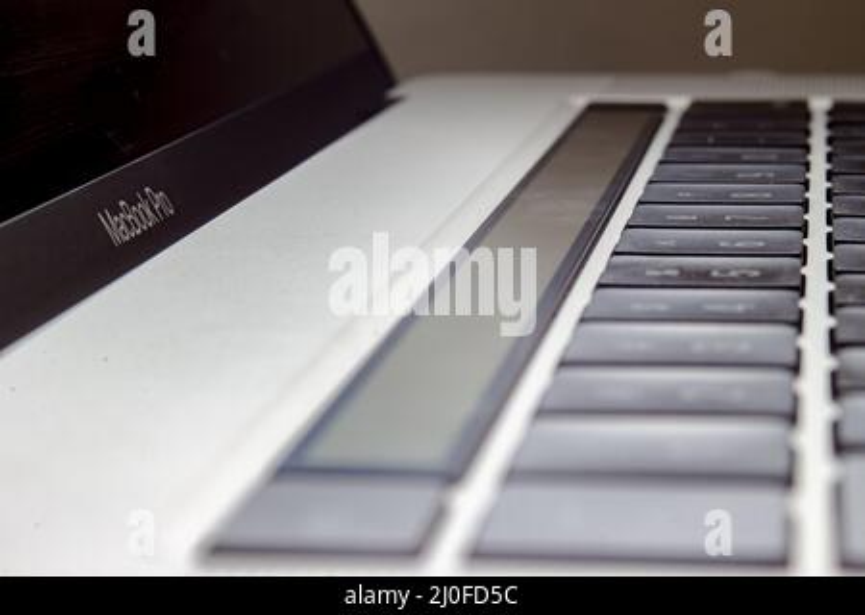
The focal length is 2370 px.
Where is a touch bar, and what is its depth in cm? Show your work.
Position in the image: (471, 352)
Opposite edges: (356, 471), (648, 106)
Size in pixels = sqrt((648 - 356)**2 + (471 - 106)**2) = 467 px
Real size ~ 5.0 cm
Depth = focal length * real size / size in pixels = 2370 * 5.0 / 467 = 25.4 cm
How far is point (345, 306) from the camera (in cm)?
27.8
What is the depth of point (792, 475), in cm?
21.8
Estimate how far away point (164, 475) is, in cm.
23.1
